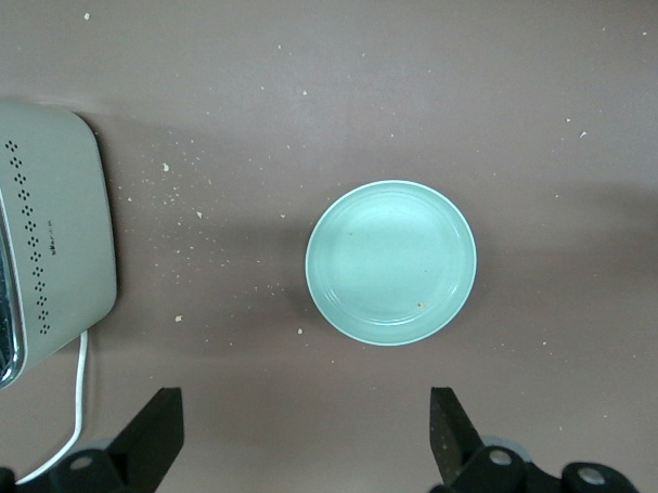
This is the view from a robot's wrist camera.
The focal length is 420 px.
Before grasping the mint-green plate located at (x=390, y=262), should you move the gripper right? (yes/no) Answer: Yes
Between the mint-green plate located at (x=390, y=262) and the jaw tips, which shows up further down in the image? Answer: The jaw tips
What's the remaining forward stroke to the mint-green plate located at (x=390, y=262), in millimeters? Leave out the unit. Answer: 342
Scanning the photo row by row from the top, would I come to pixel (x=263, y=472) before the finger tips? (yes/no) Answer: No
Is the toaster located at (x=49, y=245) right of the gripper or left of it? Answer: left
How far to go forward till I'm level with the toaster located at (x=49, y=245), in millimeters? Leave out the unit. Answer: 209
